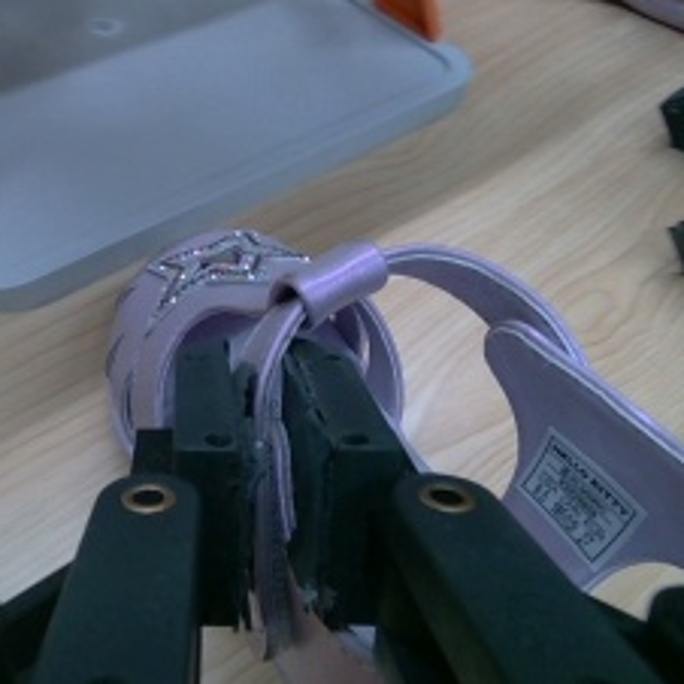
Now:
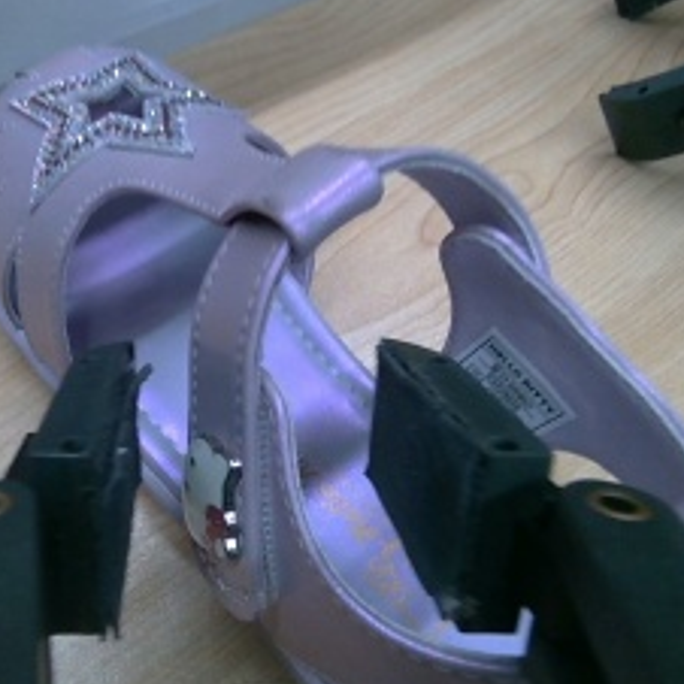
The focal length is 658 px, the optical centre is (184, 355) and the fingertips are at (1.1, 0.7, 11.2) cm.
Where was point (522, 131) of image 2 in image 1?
[601, 254]
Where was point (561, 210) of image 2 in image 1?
[642, 325]
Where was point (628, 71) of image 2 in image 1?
out of view
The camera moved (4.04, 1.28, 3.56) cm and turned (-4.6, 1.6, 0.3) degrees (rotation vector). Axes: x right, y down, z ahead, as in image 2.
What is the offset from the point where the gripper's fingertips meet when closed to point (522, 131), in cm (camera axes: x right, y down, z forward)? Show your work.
Match in image 1: (601, 254)
Lens distortion: small
With the camera's turn undone = (601, 254) rotated by (4.6, -1.6, -0.3) degrees = (581, 199)
Parallax in y = 199 - 131 = 68 px
Pixels from centre = 199 - 355 = -156 px
Depth = (focal length · move down - pixels from centre · move ahead) / parallax = (658 · 1.28 - (-156) · 3.56) / 68 = (842.24 - (-555.36)) / 68 = 1397.6 / 68 = 20.6 cm
Right of the camera = (x - centre x) · depth / focal length = (522 - 184) · 20.6 / 658 = 10.6 cm
Down from the camera = (y - centre y) · depth / focal length = (131 - 355) · 20.6 / 658 = -7.0 cm
Offset = (right, down, depth) - fingertips = (10.6, -7.0, 20.6) - (1.1, 0.7, 11.2) = (9.5, -7.7, 9.4) cm
Would the fingertips close on that exact spot? no
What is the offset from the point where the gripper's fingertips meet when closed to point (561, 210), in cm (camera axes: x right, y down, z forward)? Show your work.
Match in image 1: (642, 325)
Lens distortion: small
With the camera's turn undone = (642, 325) rotated by (4.6, -1.6, -0.3) degrees = (618, 270)
Parallax in y = 270 - 210 = 60 px
Pixels from centre = 270 - 355 = -85 px
Depth = (focal length · move down - pixels from centre · move ahead) / parallax = (658 · 1.28 - (-85) · 3.56) / 60 = (842.24 - (-302.6)) / 60 = 1144.84 / 60 = 19.1 cm
Right of the camera = (x - centre x) · depth / focal length = (561 - 184) · 19.1 / 658 = 10.9 cm
Down from the camera = (y - centre y) · depth / focal length = (210 - 355) · 19.1 / 658 = -4.2 cm
Offset = (right, down, depth) - fingertips = (10.9, -4.2, 19.1) - (1.1, 0.7, 11.2) = (9.8, -4.9, 7.9) cm
Would the fingertips close on that exact spot? no
